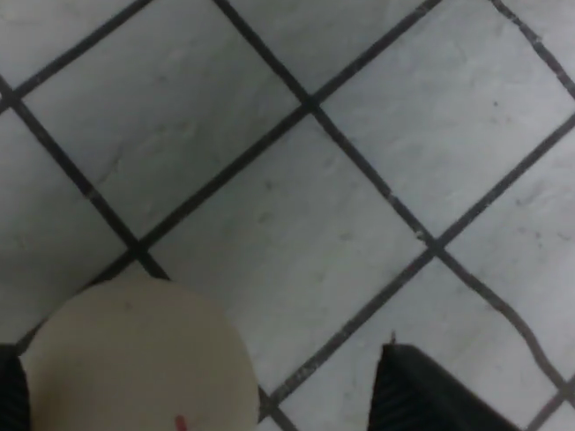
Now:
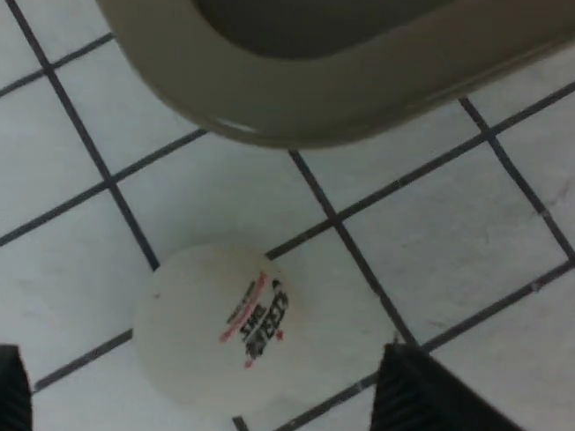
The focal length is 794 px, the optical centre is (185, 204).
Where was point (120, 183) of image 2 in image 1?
out of view
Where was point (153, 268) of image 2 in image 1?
out of view
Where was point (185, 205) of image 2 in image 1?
out of view
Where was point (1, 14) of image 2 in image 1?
out of view
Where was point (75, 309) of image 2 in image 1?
out of view
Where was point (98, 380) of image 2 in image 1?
out of view
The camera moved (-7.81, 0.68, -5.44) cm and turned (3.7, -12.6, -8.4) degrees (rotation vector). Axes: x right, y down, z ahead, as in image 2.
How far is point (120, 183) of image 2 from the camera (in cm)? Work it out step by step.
In image 1: out of view, so can't triangulate
Depth ≈ 22.3 cm
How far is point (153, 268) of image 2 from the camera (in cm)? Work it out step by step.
In image 1: out of view, so can't triangulate
Depth ≈ 21.6 cm
